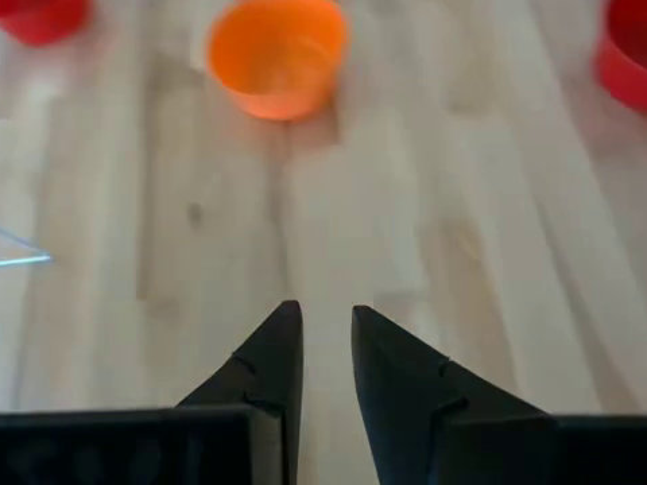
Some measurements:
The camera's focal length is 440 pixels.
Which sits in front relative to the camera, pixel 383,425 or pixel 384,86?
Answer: pixel 383,425
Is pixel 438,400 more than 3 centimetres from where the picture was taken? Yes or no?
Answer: yes
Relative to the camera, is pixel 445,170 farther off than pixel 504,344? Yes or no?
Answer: yes
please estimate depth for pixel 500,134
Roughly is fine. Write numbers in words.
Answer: thirty-five centimetres
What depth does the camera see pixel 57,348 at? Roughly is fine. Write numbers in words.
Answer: thirty-two centimetres
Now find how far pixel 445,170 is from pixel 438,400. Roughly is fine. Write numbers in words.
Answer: thirty centimetres
